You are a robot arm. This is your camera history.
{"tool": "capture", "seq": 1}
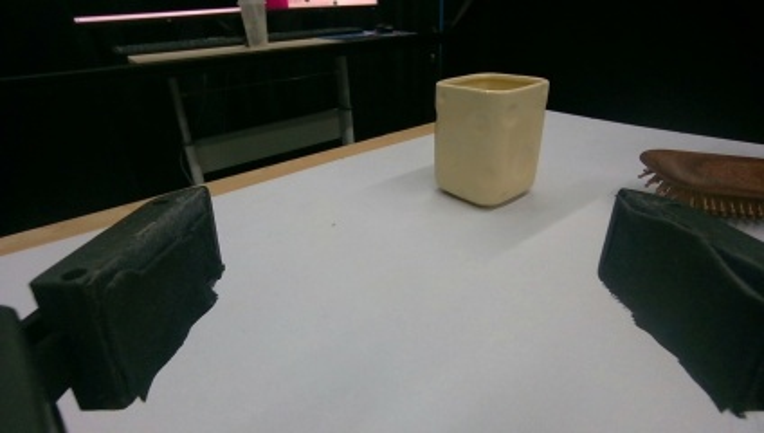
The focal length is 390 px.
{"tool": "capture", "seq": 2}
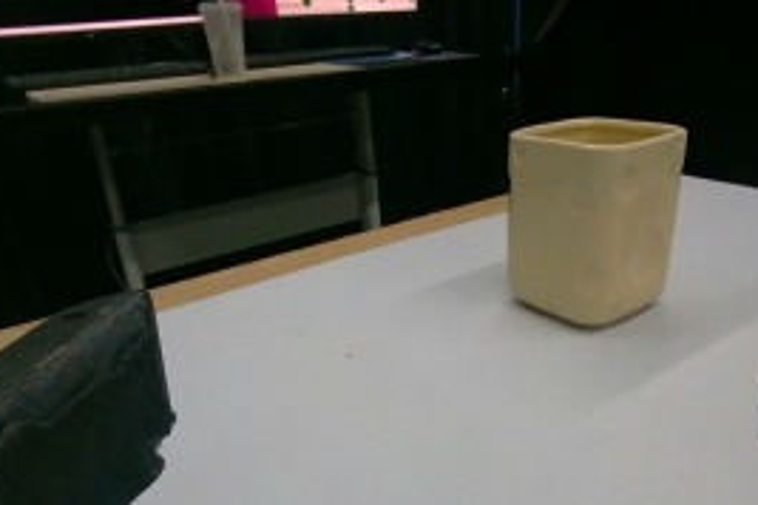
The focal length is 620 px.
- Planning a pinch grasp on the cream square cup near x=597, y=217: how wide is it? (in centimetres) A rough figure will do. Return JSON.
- {"result_cm": 10}
